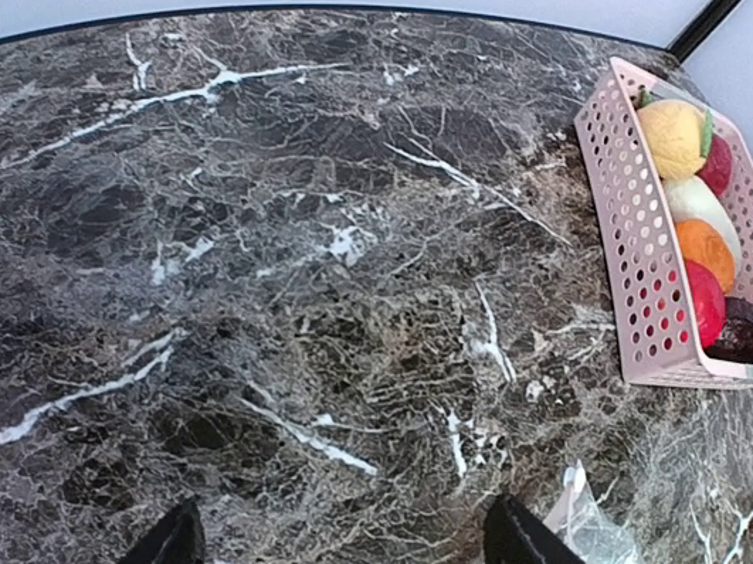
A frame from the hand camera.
side shift to align with the yellow fruit at [670, 122] = Right 11.8 inches
the red apple at [708, 295] L-R distance from jaws = Right 10.7 inches
forward reach from the jaw tips to the yellow fruit at [670, 122] = 12.5 inches
remaining end effector advance to the red apple at [708, 295] = 7.6 inches
